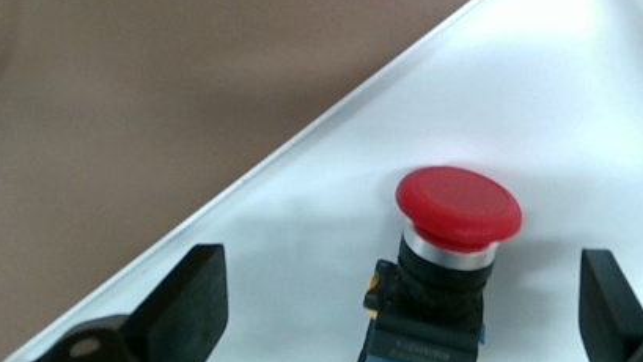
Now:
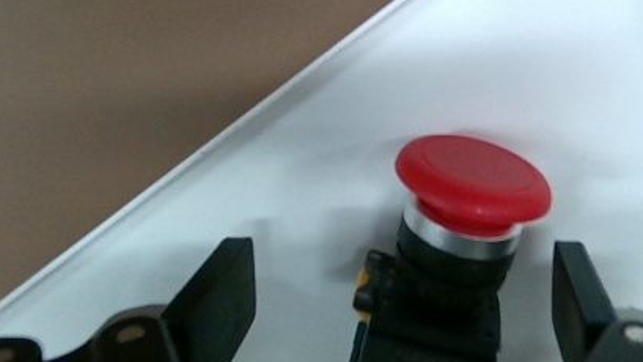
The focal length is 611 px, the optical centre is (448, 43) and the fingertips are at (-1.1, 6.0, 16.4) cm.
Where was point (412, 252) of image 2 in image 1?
[409, 264]
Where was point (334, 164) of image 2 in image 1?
[351, 186]
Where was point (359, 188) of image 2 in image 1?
[370, 207]
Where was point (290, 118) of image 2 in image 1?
[314, 151]
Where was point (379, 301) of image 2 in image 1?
[384, 301]
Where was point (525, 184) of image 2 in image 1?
[501, 210]
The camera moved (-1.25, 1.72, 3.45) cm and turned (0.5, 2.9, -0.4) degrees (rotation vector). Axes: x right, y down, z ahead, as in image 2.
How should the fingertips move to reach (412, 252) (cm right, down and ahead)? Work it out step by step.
Match in image 1: (409, 264)
Lens distortion: small
Without the rotation = (409, 264) rotated by (-0.5, -2.9, 0.4) degrees = (376, 271)
Parallax in x = 376 - 412 = -36 px
Pixels from centre = 376 - 448 = -72 px
Depth = (focal length * move right - pixels from centre * move ahead) / parallax = (611 * (-1.25) - (-72) * 3.45) / (-36) = (-763.75 - (-248.4)) / (-36) = -515.35 / (-36) = 14.3 cm
Right of the camera = (x - centre x) * depth / focal length = (412 - 448) * 14.3 / 611 = -0.8 cm
Down from the camera = (y - centre y) * depth / focal length = (252 - 43) * 14.3 / 611 = 4.9 cm
From the fingertips = (right, down, depth) - fingertips = (-0.8, 4.9, 14.3) - (-1.1, 6.0, 16.4) = (0.3, -1.1, -2.1) cm
Between the fingers? maybe
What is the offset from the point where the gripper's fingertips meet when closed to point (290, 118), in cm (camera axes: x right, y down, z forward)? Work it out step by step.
Match in image 1: (314, 151)
Lens distortion: small
Without the rotation = (314, 151) rotated by (-0.5, -2.9, 0.4) degrees = (280, 157)
Parallax in y = 157 - 118 = 39 px
Pixels from centre = 157 - 43 = 114 px
Depth = (focal length * move down - pixels from centre * move ahead) / parallax = (611 * 1.72 - 114 * 3.45) / 39 = (1050.92 - 393.3) / 39 = 657.62 / 39 = 16.9 cm
Right of the camera = (x - centre x) * depth / focal length = (290 - 448) * 16.9 / 611 = -4.4 cm
Down from the camera = (y - centre y) * depth / focal length = (118 - 43) * 16.9 / 611 = 2.1 cm
From the fingertips = (right, down, depth) - fingertips = (-4.4, 2.1, 16.9) - (-1.1, 6.0, 16.4) = (-3.3, -3.9, 0.5) cm
Between the fingers? no
